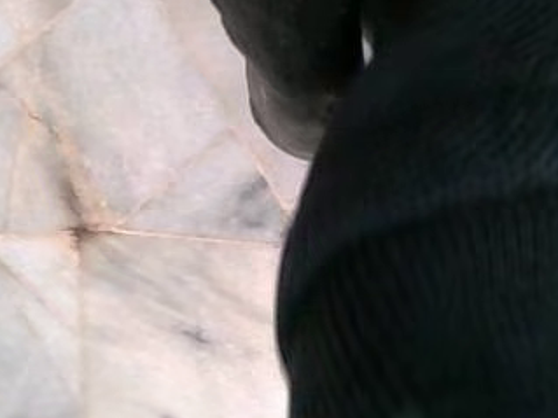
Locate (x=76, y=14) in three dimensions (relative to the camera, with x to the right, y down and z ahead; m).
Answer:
(-0.229, -0.222, 0.827)

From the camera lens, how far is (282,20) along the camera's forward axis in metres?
0.064

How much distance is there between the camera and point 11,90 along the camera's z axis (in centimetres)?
87.2

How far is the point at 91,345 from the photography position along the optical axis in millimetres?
1017

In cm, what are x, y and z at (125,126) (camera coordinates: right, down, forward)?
(-18.4, -10.0, 87.8)

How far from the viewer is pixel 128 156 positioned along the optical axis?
2.931ft

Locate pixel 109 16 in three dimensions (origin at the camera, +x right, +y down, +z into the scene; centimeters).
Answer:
(-19.2, -22.1, 82.5)

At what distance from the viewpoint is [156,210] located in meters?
0.922

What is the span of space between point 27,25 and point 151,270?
1.111 ft

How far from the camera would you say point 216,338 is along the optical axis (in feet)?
3.267

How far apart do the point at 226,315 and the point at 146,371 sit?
0.500 ft

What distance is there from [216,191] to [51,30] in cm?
26.7

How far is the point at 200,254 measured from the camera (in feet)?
3.093

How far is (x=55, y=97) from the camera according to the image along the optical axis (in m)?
0.871

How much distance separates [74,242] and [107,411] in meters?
0.278

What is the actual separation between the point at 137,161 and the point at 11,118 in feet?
0.513

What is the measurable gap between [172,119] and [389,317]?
0.825 meters

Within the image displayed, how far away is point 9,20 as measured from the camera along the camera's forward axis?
837 millimetres
